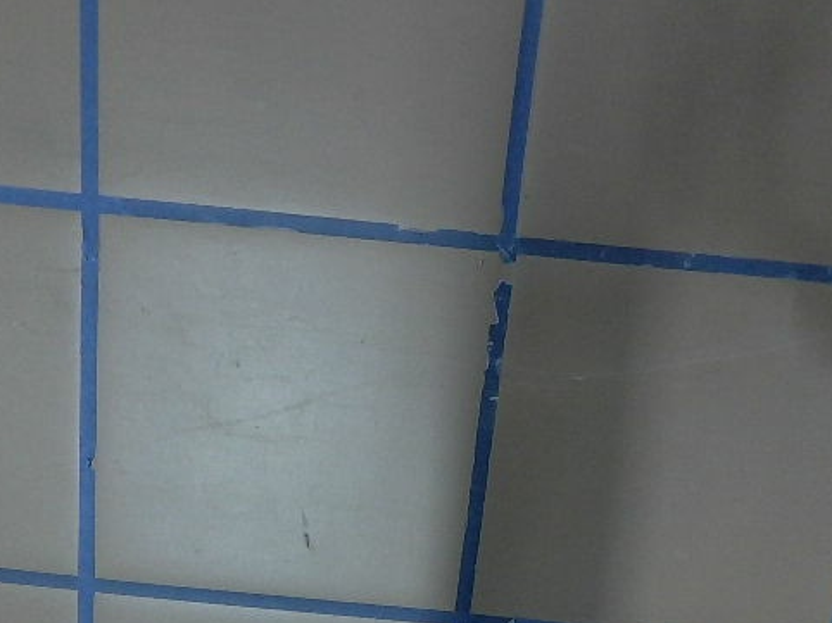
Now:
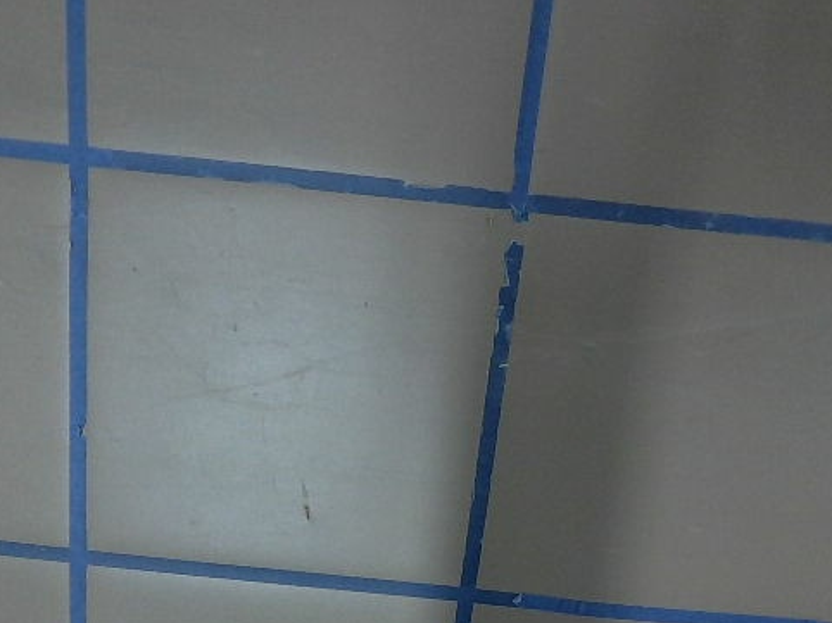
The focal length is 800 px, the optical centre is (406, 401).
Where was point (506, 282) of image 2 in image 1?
[496, 319]
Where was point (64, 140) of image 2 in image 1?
[77, 189]
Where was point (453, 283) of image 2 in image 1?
[445, 321]
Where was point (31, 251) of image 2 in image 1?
[44, 293]
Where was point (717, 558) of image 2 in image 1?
[702, 582]
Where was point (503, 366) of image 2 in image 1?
[493, 399]
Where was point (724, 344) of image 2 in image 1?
[704, 377]
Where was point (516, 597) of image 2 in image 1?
[510, 622]
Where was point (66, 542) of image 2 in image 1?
[75, 571]
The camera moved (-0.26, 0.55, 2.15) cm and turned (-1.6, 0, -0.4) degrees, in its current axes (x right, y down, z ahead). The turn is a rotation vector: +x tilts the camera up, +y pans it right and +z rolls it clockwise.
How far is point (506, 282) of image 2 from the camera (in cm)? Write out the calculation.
In image 1: (496, 319)
Lens distortion: small
With the camera's turn undone = (496, 319) rotated by (1.6, 0, 0.4) degrees = (497, 297)
Disparity in y = 297 − 282 = 15 px
Pixels from centre = 297 − 401 = -104 px
Depth = (focal length × move down − pixels from centre × move ahead) ÷ disparity = (800 × 0.55 − (-104) × 2.15) ÷ 15 = (440 − (-223.6)) ÷ 15 = 663.6 ÷ 15 = 44.2 cm
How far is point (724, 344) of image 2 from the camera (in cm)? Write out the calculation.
In image 1: (704, 377)
Lens distortion: small
With the camera's turn undone = (704, 377) rotated by (1.6, 0, 0.4) degrees = (705, 357)
Disparity in x = 705 − 724 = -19 px
Pixels from centre = 705 − 406 = 299 px
Depth = (focal length × move right − pixels from centre × move ahead) ÷ disparity = (800 × (-0.26) − 299 × 2.15) ÷ (-19) = (-208 − 642.85) ÷ (-19) = -850.85 ÷ (-19) = 44.8 cm
